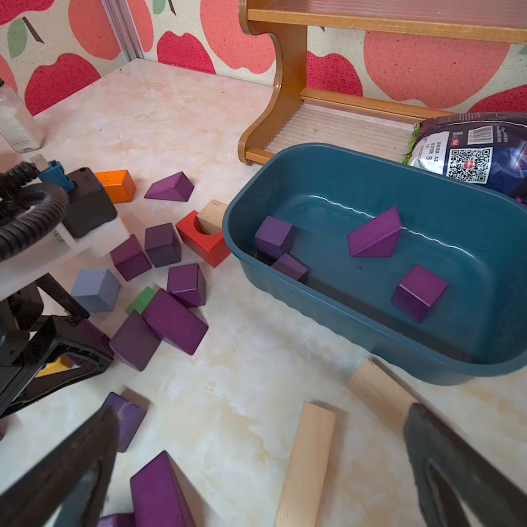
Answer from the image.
If the photo is revealed on screen with a downward wipe, which of the purple cube @ (421, 288) or the plain wood block @ (298, 506) shows up first?
A: the purple cube
B: the plain wood block

A

Between the teal storage bin @ (471, 235) and the image centre, which has the larger pixel x-coordinate, the object or the centre?
A: the object
B: the centre

A

In a photo editor, should I drag the plain wood block @ (298, 506) right or left to bring it horizontally closer to the purple cube @ (421, 288)?
A: left
B: right

B

Would a gripper entering from the right border of the photo reach the teal storage bin @ (471, 235) sooner than one entering from the left border?
A: no
B: yes

B

A hand reaching in from which edge of the photo is more likely to knock the purple cube @ (421, 288), right or left?
A: right
B: left

A

Suppose the wrist-camera picture is spun 180 degrees. Of the purple cube @ (421, 288) or the plain wood block @ (298, 506), which ends up closer to the image's top?
A: the purple cube
B: the plain wood block

B

